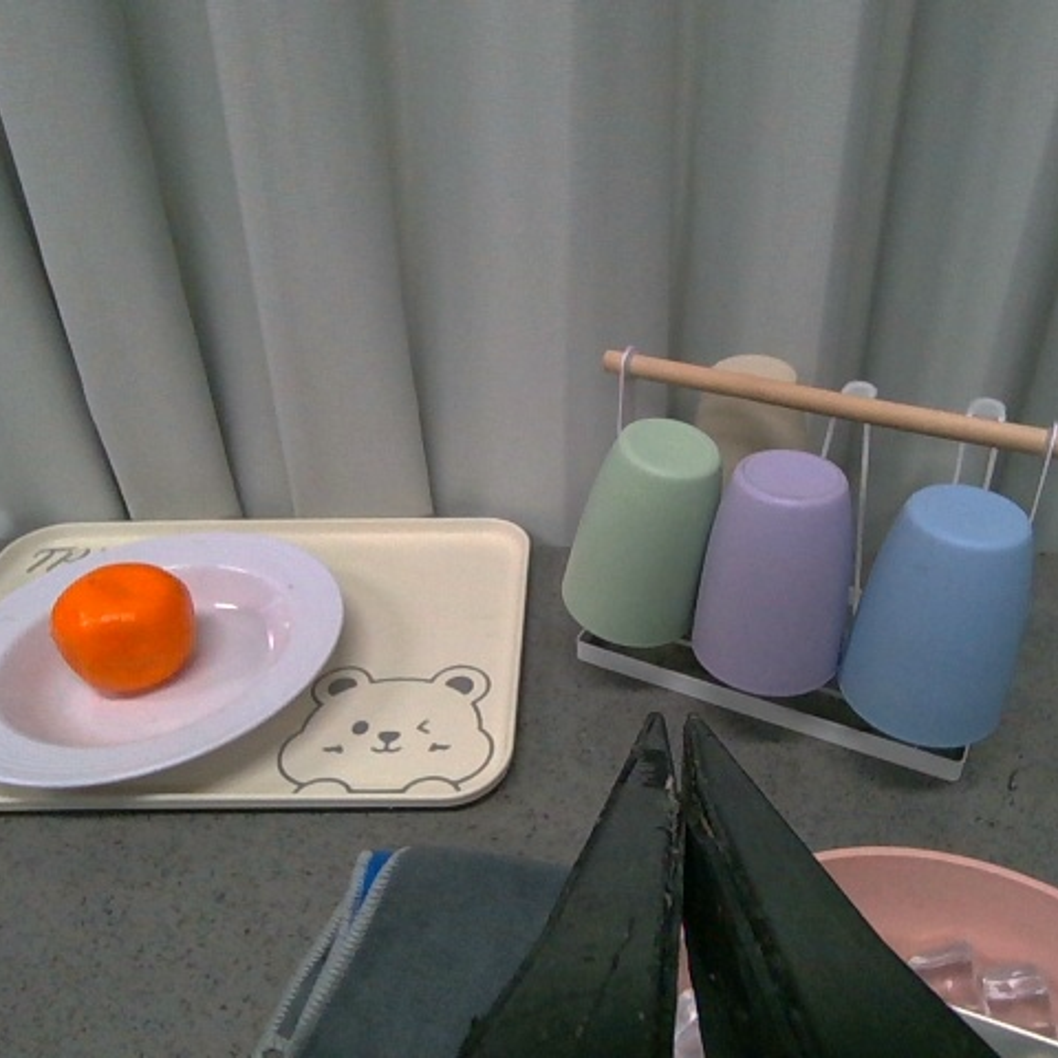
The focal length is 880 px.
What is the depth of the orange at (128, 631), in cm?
50.3
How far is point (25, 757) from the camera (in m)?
0.43
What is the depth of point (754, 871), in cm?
7.4
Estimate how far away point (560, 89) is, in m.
0.49
